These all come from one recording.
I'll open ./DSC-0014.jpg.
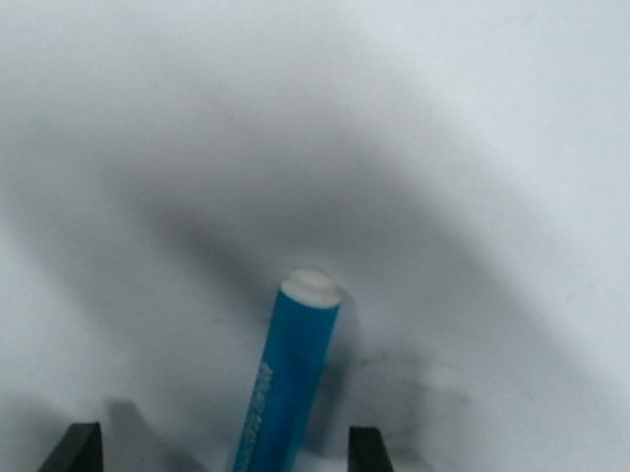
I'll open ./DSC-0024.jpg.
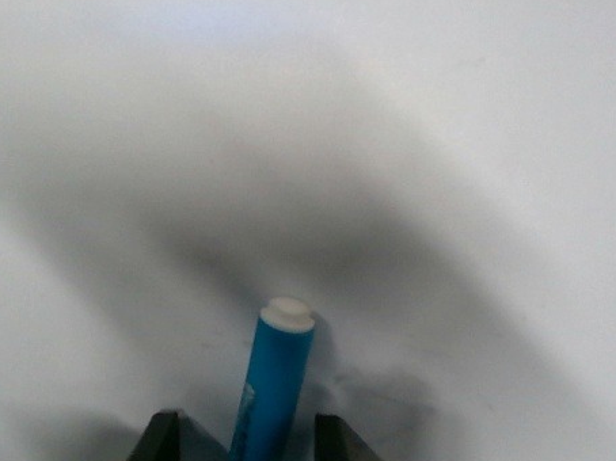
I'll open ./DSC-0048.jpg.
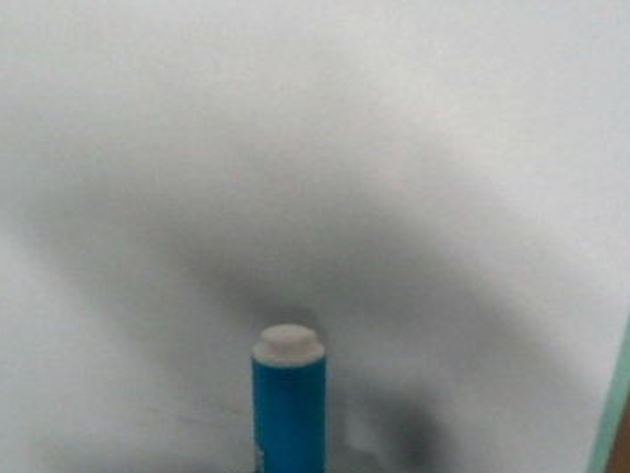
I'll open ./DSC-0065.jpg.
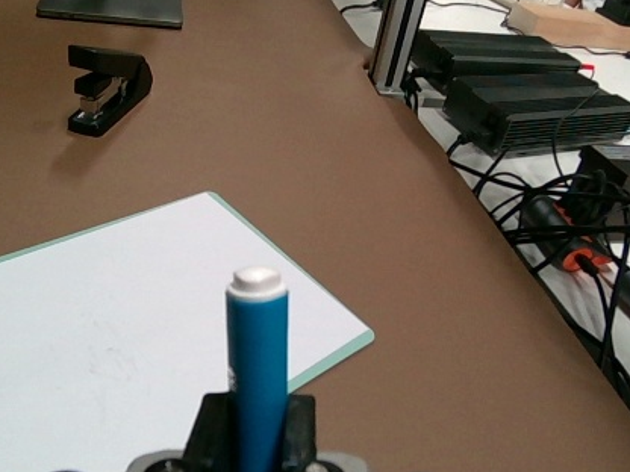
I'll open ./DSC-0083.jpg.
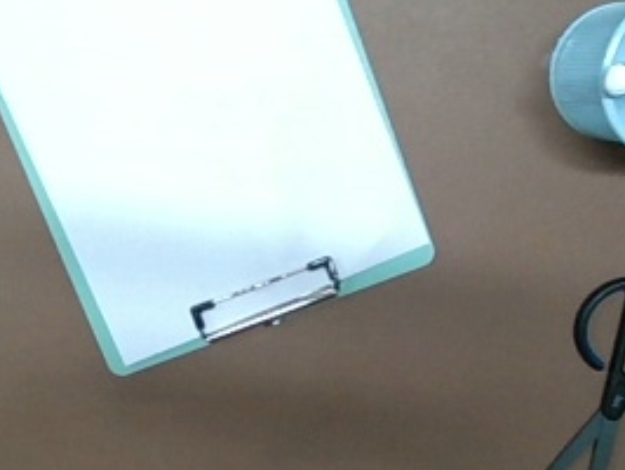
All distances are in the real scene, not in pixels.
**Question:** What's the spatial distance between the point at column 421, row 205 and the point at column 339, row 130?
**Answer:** Around 7.0 cm

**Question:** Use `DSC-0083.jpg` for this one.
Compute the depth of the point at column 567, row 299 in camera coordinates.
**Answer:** Around 58.8 cm

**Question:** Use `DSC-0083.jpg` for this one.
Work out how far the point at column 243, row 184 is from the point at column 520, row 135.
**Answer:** Around 17.3 cm

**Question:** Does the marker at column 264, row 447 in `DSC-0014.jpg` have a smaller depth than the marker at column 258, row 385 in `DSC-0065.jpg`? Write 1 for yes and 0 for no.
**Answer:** 0

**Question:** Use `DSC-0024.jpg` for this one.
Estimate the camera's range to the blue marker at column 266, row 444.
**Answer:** Around 13.8 cm

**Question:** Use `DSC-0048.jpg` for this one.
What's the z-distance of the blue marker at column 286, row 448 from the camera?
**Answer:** Around 13.8 cm

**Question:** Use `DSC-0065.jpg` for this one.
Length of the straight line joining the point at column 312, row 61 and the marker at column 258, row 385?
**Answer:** Around 79.3 cm

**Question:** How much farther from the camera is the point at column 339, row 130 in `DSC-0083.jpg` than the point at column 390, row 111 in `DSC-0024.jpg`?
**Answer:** 42.3 cm

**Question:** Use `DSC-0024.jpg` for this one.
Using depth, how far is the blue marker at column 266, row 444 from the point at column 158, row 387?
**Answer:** Around 3.9 cm

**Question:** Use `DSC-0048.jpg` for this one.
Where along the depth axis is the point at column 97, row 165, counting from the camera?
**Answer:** Around 19.0 cm

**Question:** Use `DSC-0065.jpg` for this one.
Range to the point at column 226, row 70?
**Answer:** Around 79.5 cm

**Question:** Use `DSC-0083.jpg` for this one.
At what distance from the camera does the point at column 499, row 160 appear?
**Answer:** Around 57.3 cm

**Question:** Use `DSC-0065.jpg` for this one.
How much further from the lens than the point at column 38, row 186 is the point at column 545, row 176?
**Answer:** Around 20.2 cm

